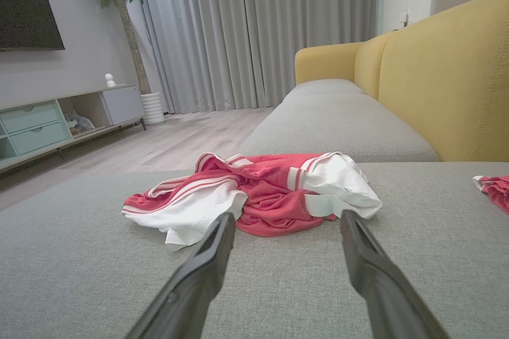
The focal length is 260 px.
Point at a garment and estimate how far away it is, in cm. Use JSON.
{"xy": [282, 190], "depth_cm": 29.1}
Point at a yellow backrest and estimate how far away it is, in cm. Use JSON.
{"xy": [500, 70], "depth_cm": 48.5}
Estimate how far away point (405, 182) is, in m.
0.376
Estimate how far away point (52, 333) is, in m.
0.215
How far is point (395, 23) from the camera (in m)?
2.228
